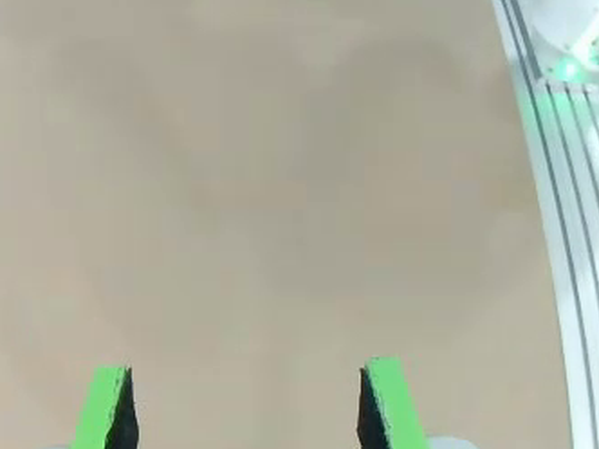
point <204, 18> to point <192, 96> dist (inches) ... 4.2
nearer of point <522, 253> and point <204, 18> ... point <522, 253>
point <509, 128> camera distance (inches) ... 23.3
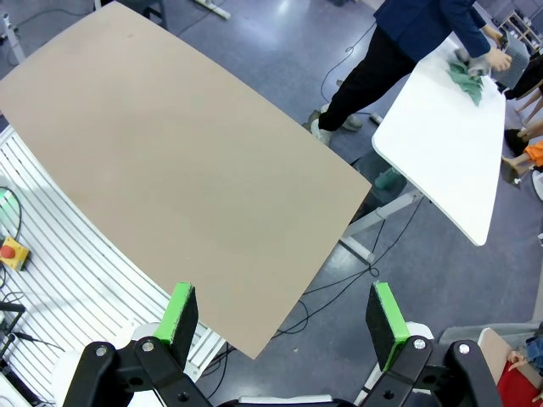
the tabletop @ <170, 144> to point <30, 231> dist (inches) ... 20.4
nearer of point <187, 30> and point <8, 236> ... point <8, 236>
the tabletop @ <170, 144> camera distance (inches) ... 30.4
